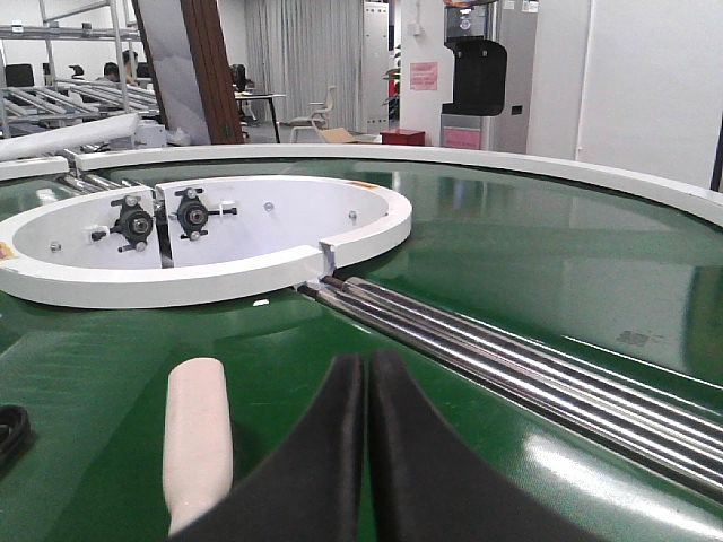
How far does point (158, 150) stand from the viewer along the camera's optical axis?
1.602 meters

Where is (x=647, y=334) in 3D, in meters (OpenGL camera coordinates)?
(0.282, -0.081, -0.552)

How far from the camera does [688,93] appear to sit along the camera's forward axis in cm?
315.0

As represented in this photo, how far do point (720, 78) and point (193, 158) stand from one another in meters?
2.871

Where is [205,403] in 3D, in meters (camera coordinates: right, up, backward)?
(-0.096, -0.094, -0.348)

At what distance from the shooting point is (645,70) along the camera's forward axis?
3.275m

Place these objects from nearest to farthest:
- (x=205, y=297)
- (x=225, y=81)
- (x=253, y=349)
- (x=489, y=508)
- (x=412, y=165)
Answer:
(x=489, y=508) → (x=253, y=349) → (x=205, y=297) → (x=412, y=165) → (x=225, y=81)

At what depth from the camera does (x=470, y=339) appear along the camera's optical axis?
546mm

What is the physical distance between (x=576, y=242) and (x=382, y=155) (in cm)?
89.6

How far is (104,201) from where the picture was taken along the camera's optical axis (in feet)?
3.294

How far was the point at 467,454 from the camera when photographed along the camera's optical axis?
3.02 inches

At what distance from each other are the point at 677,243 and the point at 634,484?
583mm

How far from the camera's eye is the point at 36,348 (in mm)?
540

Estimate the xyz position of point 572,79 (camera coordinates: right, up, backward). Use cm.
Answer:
(134.3, 109.9, -356.3)

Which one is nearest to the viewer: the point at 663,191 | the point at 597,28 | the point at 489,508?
the point at 489,508

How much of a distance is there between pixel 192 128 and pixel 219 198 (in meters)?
1.200

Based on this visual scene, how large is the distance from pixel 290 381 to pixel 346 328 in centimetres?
11.1

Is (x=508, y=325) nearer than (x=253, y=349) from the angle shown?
No

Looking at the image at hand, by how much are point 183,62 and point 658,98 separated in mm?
2667

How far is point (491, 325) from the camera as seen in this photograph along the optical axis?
22.79 inches

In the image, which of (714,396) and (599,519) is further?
(714,396)

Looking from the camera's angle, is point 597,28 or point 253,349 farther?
point 597,28

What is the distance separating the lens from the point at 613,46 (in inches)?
132.29
